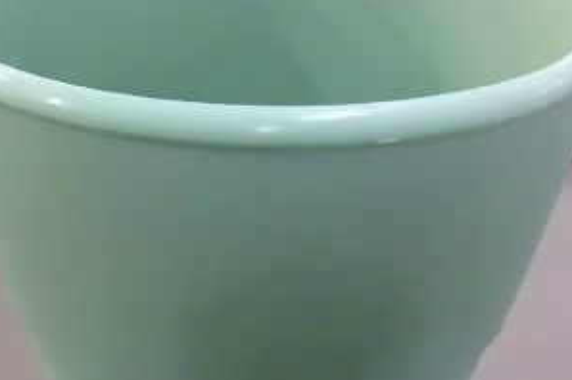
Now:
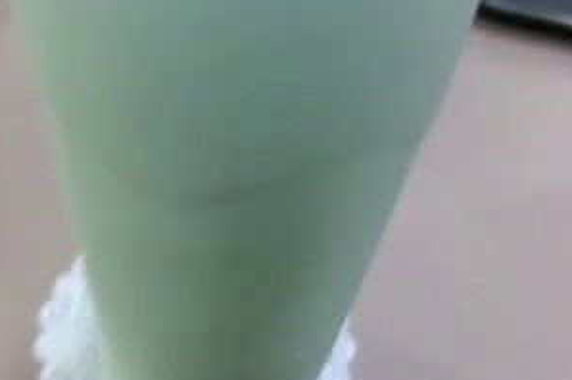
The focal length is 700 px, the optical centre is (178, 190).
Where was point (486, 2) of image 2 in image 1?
hidden
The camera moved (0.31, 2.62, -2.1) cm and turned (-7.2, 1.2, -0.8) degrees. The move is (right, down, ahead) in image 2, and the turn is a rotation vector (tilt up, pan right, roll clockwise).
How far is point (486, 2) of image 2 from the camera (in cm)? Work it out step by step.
In image 1: hidden, so can't triangulate
Depth by eye ~ 35.5 cm
